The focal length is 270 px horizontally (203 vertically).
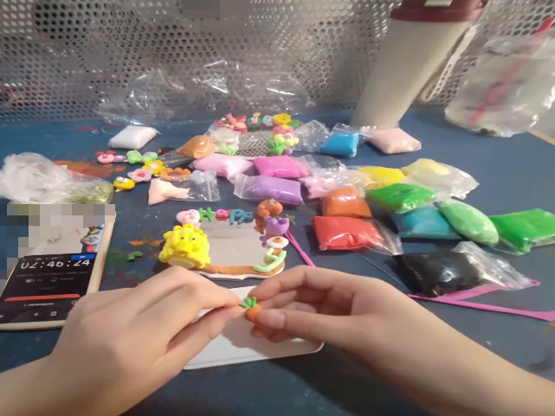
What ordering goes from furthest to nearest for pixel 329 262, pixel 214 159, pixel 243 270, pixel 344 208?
pixel 214 159
pixel 344 208
pixel 329 262
pixel 243 270

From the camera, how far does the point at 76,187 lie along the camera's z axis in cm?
26.4

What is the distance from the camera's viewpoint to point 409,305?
0.518 ft

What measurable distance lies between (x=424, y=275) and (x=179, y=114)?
0.468 m

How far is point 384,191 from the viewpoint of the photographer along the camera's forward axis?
1.024ft

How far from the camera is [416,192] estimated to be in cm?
29.7

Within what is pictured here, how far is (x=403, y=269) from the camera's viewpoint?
0.854 ft

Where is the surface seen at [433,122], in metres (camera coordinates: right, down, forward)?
(0.248, -0.183, 0.561)

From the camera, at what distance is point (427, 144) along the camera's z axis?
19.87 inches

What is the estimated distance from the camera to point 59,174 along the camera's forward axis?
0.904 ft

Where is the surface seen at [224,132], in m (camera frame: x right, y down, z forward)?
(-0.078, -0.141, 0.406)

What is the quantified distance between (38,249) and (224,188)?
0.215 m

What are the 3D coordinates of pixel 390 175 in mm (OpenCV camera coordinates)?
(122, -47, 362)

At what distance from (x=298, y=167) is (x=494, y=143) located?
0.336 meters

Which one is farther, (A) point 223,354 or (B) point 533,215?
(B) point 533,215

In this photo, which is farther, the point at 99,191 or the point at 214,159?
the point at 214,159

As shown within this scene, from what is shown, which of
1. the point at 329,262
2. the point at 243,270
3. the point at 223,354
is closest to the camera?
the point at 223,354

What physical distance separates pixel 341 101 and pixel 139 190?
445 mm

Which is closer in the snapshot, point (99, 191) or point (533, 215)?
point (99, 191)

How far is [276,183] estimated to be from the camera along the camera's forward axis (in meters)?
0.323

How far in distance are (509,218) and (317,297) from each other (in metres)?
0.244

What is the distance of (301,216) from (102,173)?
268 millimetres

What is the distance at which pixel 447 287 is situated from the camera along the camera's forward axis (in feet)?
0.791
